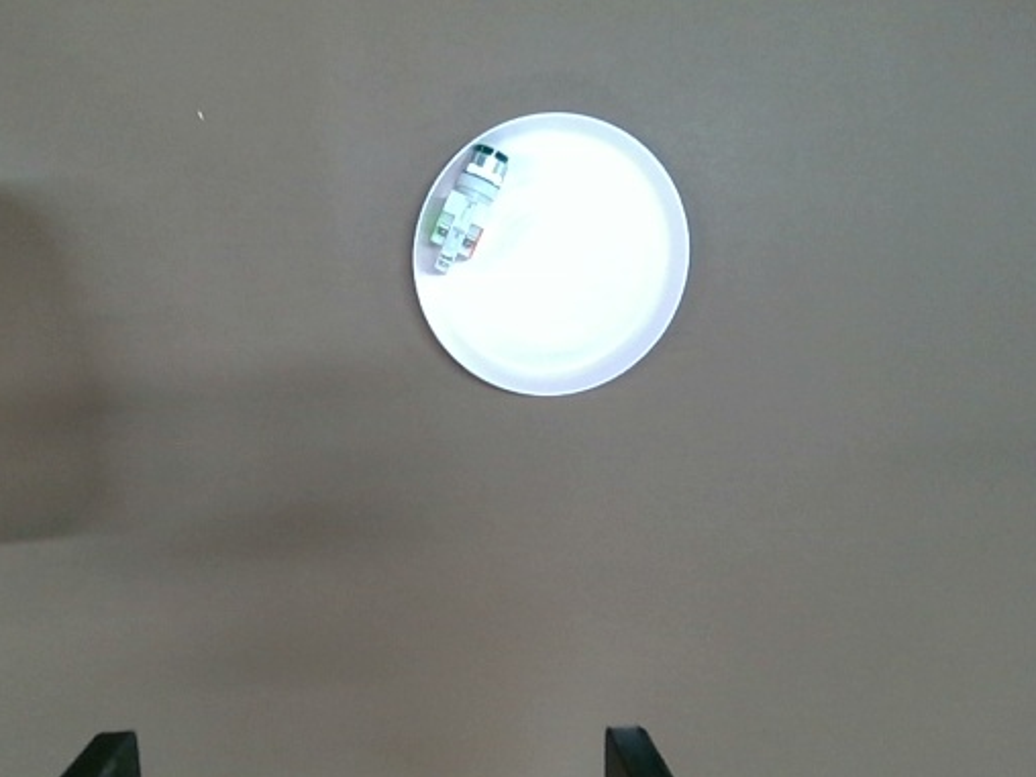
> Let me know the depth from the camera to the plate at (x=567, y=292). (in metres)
0.547 m.
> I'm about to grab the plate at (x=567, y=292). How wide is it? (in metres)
0.185 m.
